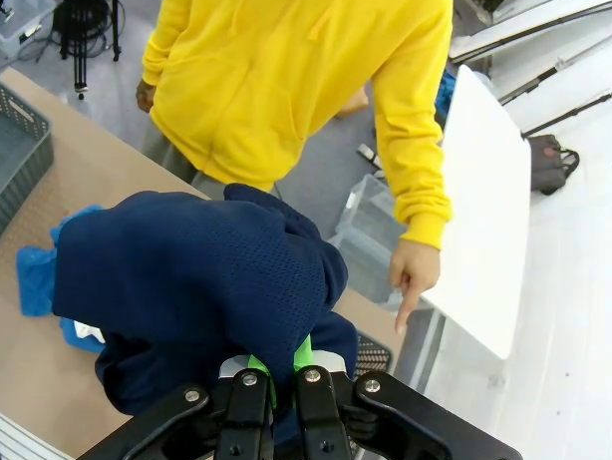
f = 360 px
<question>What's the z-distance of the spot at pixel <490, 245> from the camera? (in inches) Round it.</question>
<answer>47 inches.</answer>
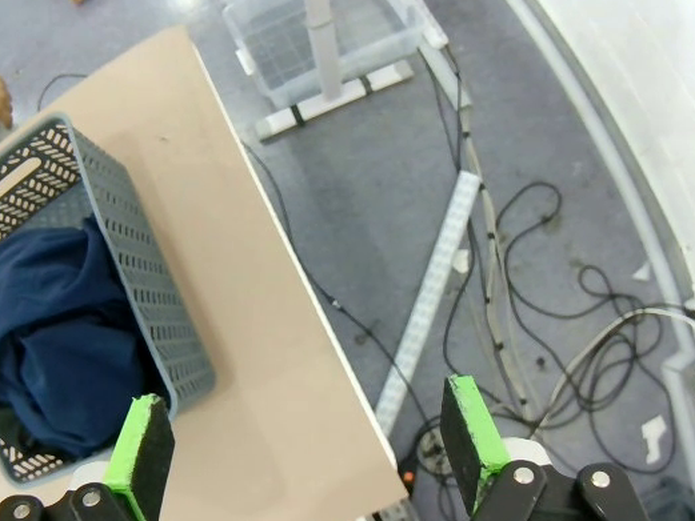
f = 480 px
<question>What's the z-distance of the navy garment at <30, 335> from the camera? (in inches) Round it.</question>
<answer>11 inches.</answer>
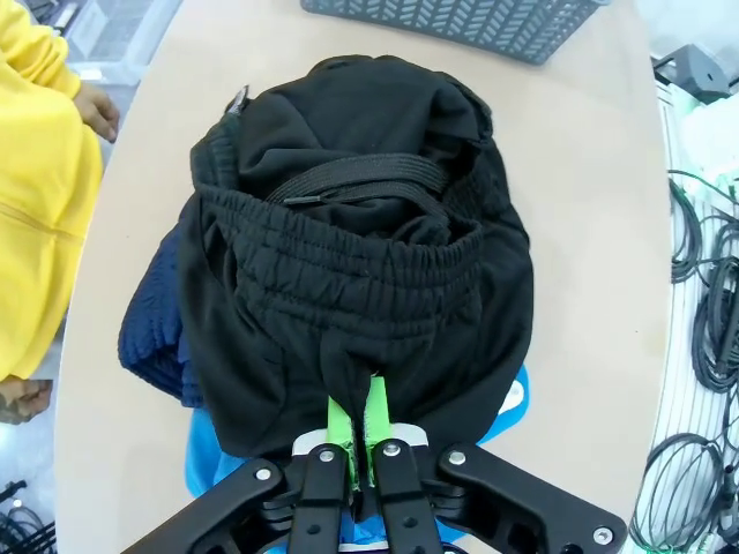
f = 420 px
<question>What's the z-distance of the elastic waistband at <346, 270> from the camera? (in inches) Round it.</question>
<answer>5 inches.</answer>
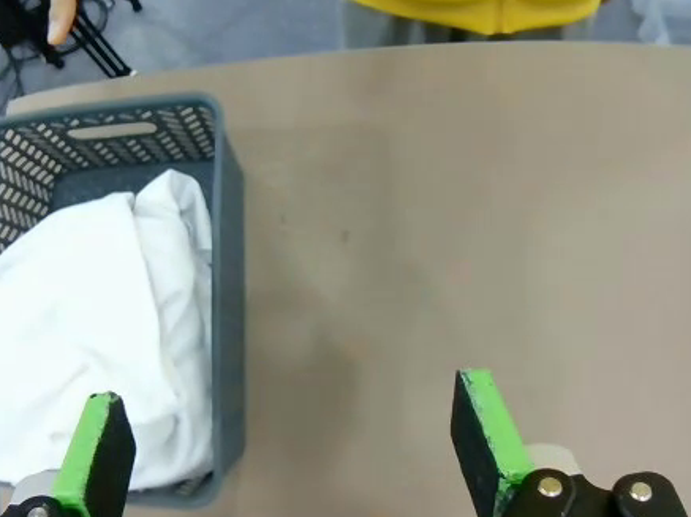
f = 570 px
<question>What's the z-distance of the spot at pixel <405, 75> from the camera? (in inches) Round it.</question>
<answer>21 inches.</answer>
